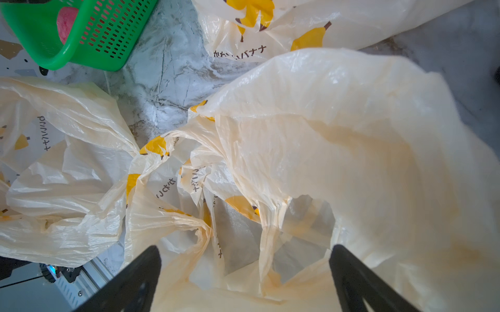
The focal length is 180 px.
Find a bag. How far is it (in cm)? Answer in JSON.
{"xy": [68, 146], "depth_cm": 30.2}
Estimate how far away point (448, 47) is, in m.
0.18
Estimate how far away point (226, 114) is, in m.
0.15
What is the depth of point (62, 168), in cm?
29.4
